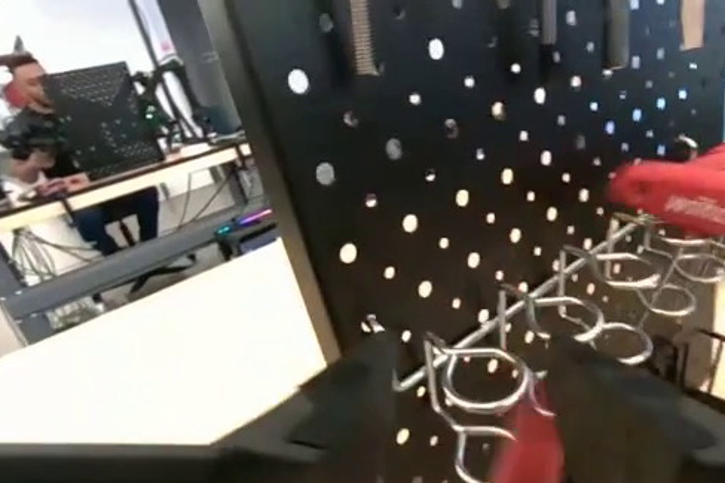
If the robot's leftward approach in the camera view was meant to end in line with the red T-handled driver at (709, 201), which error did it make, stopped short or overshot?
overshot

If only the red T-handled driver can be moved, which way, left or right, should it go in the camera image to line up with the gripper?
left

